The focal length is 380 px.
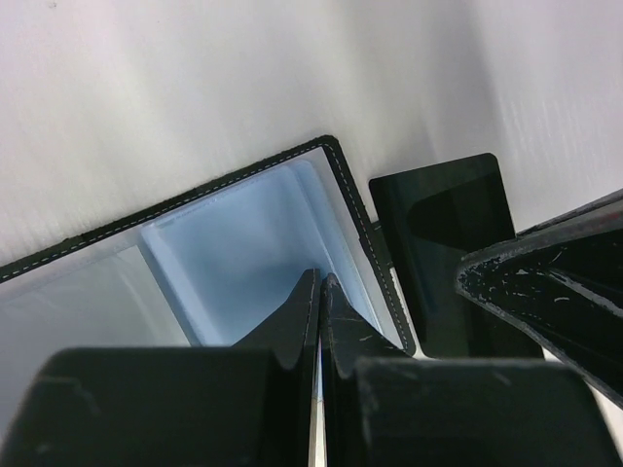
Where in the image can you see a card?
(443, 243)

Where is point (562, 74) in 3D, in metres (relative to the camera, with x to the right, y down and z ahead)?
(0.109, -0.071, 0.167)

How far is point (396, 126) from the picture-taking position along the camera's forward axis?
0.156 m

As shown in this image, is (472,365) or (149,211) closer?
(472,365)

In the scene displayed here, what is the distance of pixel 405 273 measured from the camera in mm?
162

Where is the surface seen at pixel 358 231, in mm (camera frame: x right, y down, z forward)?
(17, -1, 158)

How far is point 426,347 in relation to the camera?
0.552 feet

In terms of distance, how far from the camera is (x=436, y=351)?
0.164 metres

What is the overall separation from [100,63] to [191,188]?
5.2 centimetres

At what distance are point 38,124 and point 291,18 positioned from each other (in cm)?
9.8

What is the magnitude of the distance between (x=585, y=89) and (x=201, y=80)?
0.168m

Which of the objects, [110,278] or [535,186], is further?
[535,186]

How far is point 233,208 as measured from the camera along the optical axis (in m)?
0.144

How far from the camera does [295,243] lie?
0.149 meters

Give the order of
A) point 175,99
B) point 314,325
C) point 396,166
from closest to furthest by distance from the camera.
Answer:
point 314,325, point 175,99, point 396,166

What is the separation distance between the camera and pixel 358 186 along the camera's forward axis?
15.6cm

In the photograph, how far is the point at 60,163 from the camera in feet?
0.439

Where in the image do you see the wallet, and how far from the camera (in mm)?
[243,233], 145 mm

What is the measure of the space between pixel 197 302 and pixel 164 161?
55mm
